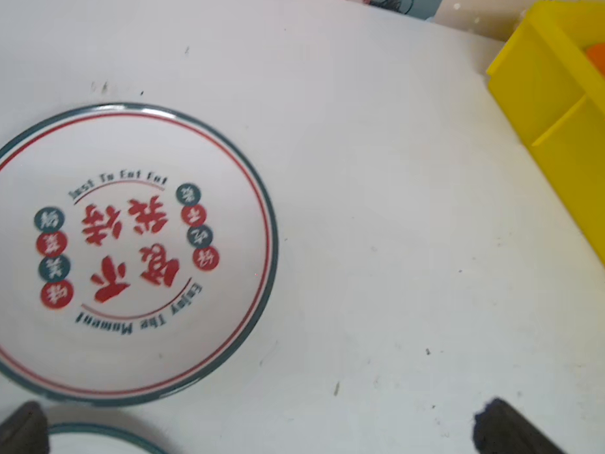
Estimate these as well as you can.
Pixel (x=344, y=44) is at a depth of 47 centimeters.
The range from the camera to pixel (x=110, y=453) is 23 centimeters.
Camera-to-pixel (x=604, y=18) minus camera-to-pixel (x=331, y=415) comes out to 19 centimeters.
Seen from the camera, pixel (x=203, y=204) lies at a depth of 32 centimeters.
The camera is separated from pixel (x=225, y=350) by 27 centimeters.
